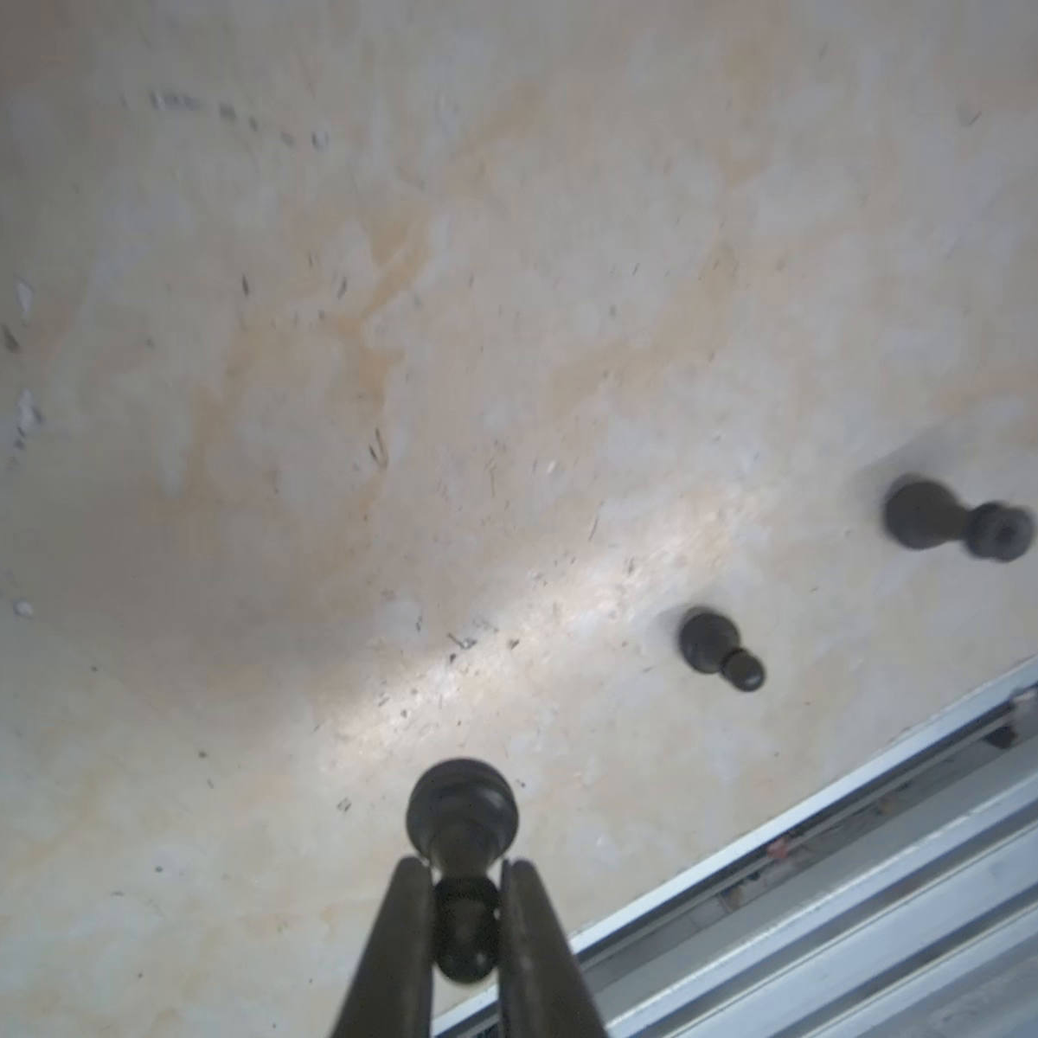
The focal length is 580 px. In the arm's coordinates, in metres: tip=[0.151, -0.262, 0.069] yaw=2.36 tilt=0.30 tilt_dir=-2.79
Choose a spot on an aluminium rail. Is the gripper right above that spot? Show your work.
Aluminium rail: at (945, 853)
Spot straight below the gripper: (443, 869)
Offset right in the image: about 0.163 m
Offset up in the image: about -0.056 m (as if seen from straight overhead; perspective puts the point's pixel above the landing spot)
Image right, in the arm's axes = (cos(yaw), sin(yaw)) = (cos(2.36), sin(2.36)) = (-0.710, 0.704)
Image up, in the arm's axes = (-sin(yaw), cos(yaw)) = (-0.704, -0.710)
Move = offset right * image right + offset up * image up = 0.163 * (-0.710, 0.704) + (-0.056) * (-0.704, -0.710) = (-0.076, 0.155) m
Target = tip + move = (0.151, -0.262) + (-0.076, 0.155) = (0.075, -0.107) m
Length of the move = sqrt((-0.076)^2 + 0.155^2) = 0.173 m
Lined up (within 0.02 m)? 0.173 >= 0.02, so no
